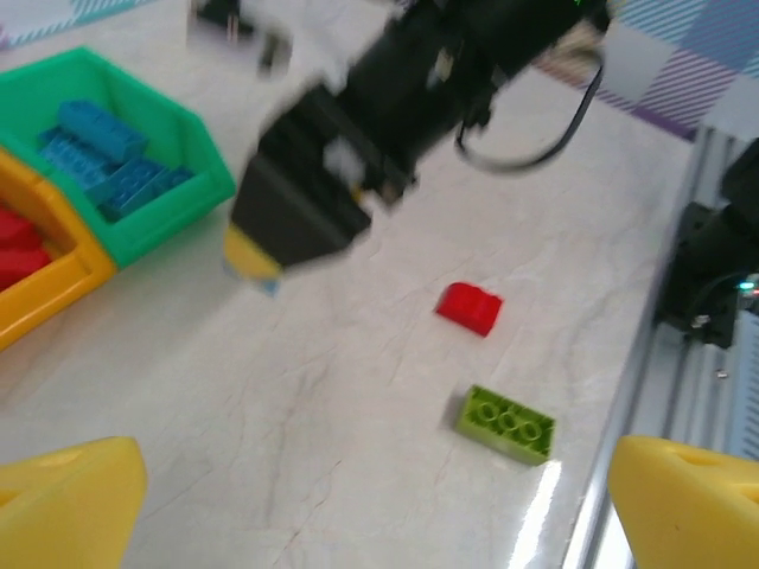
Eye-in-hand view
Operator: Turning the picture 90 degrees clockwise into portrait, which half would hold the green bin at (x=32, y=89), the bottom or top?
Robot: top
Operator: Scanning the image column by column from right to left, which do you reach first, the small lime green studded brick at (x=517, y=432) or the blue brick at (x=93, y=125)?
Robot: the small lime green studded brick
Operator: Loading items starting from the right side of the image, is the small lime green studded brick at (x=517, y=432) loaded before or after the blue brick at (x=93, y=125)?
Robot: before
